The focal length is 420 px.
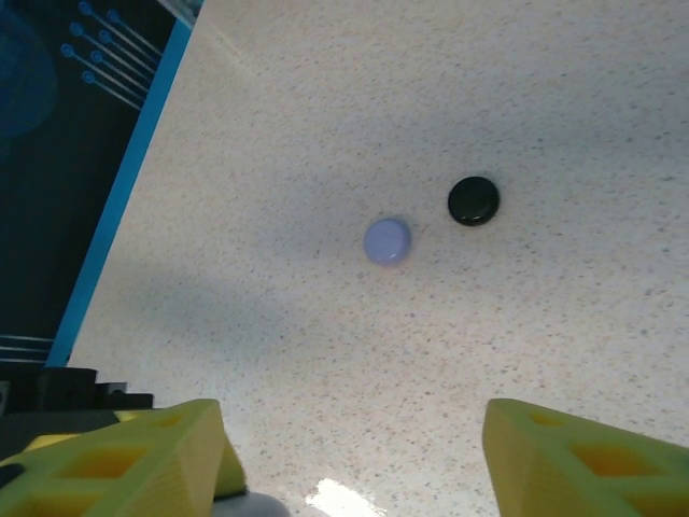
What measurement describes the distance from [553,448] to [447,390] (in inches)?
13.04

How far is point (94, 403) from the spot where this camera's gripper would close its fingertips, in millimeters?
129

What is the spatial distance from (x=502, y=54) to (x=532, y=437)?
0.466 m

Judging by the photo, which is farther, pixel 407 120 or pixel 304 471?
pixel 407 120

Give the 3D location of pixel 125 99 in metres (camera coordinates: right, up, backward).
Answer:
(-0.386, 0.285, -0.730)

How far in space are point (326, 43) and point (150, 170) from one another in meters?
0.346

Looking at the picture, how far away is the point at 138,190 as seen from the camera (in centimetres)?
68.3

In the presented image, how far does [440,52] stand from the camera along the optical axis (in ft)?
1.566

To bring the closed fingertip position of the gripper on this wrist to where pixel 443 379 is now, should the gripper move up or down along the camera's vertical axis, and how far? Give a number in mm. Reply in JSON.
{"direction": "down", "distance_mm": 72}

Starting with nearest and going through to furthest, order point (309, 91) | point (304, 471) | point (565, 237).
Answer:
point (565, 237) < point (304, 471) < point (309, 91)

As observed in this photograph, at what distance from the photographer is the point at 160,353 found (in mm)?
564

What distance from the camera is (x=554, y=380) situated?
1.128 ft

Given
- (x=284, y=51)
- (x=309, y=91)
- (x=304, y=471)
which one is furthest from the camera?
(x=284, y=51)

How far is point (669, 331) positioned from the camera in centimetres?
31.7

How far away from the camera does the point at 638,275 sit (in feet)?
1.100

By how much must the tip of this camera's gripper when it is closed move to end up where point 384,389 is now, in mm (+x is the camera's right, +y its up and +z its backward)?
(36, -88, -315)

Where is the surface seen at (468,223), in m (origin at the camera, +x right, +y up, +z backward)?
(0.116, 0.037, -0.399)

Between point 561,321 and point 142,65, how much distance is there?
0.781m

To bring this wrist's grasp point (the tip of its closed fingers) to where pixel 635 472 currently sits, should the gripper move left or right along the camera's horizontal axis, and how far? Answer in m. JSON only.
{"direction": "right", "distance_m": 0.045}

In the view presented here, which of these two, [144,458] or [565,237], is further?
[565,237]

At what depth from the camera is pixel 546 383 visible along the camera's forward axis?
13.63 inches

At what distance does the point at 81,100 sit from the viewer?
67.2cm

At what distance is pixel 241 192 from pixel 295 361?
0.245 meters

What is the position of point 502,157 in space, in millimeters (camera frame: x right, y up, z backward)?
(153, 103, -413)

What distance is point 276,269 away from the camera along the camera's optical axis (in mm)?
508

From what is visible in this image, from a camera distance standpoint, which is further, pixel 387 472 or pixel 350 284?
pixel 350 284

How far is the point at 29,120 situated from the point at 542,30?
69.8 cm
